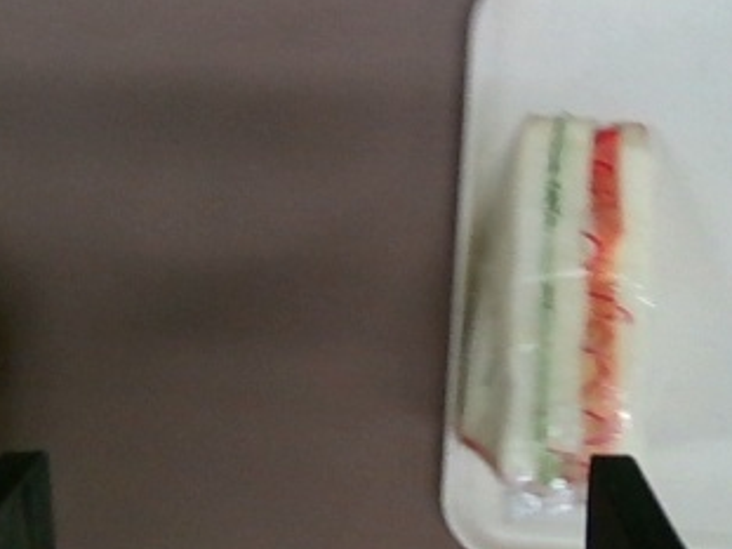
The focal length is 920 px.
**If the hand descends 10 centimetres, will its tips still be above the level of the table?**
Yep.

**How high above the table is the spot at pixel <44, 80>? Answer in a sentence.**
Relative to the table, the height of the spot at pixel <44, 80> is 0.0 centimetres.

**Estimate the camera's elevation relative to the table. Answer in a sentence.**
The camera is 37.5 centimetres above the table.

